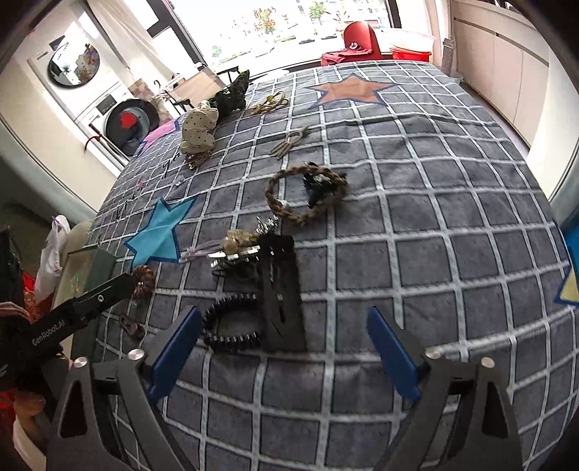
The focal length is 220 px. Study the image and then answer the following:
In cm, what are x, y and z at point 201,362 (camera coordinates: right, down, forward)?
(-6.1, 8.5, 14.2)

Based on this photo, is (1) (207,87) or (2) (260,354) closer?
(2) (260,354)

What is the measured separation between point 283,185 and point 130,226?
0.792 ft

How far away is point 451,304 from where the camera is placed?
10.6 cm

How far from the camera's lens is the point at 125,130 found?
120.0 centimetres

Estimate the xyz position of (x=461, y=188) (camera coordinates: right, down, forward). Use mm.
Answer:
(148, -49, 136)

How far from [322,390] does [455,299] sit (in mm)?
99

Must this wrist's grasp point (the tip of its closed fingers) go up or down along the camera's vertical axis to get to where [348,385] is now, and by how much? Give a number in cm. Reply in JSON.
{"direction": "down", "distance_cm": 4.3}

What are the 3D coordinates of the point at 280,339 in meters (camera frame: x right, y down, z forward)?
(-0.001, 0.055, 0.125)

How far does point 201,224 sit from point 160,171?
20.3cm

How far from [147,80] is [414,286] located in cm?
229.6

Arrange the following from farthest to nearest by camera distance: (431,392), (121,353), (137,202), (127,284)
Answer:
(137,202) → (121,353) → (127,284) → (431,392)

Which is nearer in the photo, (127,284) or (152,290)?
(127,284)

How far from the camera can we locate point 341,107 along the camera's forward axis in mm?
240

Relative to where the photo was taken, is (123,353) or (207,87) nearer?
(123,353)

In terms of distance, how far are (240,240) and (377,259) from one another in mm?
100

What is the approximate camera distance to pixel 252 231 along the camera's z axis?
186 mm

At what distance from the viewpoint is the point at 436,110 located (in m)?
0.188

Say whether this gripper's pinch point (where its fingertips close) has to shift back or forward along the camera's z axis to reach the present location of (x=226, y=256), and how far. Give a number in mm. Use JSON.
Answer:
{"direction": "forward", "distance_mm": 36}

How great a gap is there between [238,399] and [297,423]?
43mm

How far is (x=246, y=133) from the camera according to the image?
0.273 metres

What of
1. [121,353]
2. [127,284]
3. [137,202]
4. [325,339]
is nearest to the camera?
[325,339]

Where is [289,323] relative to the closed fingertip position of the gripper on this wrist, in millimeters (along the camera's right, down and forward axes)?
(3, 10, 2)

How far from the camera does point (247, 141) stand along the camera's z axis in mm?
260

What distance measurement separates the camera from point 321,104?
255 millimetres

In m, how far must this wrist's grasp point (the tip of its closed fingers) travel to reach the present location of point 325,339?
0.031

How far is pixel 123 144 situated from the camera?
1.247 metres
